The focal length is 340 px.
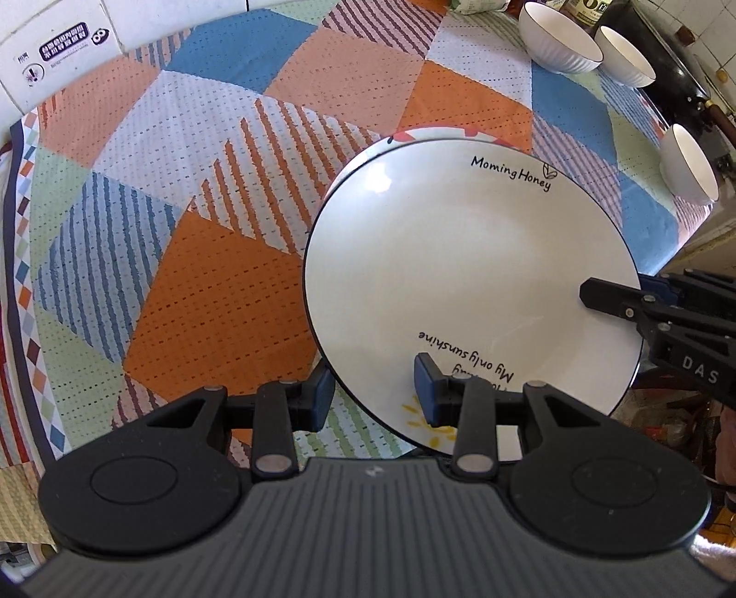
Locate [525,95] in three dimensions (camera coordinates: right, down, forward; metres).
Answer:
(0.164, -0.205, 0.301)

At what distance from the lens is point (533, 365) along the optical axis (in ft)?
0.577

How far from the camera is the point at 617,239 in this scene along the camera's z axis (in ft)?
0.573

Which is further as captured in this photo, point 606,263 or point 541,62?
point 541,62

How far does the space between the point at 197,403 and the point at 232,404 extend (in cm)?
1.0

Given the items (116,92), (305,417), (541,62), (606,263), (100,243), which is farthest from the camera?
(541,62)

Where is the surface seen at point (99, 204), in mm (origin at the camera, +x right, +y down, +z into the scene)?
(-220, -66, 207)

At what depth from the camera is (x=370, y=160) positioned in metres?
0.191

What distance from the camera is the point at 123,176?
216 mm

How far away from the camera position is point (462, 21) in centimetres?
32.6

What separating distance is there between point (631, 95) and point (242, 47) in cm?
56.2

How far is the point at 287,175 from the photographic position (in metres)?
0.236

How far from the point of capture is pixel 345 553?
0.132ft

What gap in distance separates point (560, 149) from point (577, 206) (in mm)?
142

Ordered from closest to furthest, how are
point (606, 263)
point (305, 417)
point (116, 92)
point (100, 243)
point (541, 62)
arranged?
1. point (305, 417)
2. point (606, 263)
3. point (100, 243)
4. point (116, 92)
5. point (541, 62)

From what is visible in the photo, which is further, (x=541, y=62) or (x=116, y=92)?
(x=541, y=62)

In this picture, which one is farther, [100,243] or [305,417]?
[100,243]

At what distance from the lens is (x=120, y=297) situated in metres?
0.196

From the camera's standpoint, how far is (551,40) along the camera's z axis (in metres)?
0.266

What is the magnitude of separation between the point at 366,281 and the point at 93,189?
245mm

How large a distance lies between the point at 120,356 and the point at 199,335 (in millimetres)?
66

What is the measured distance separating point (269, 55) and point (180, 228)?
7.43 inches

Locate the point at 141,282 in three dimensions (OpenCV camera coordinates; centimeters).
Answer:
(-16.1, -0.3, 20.1)
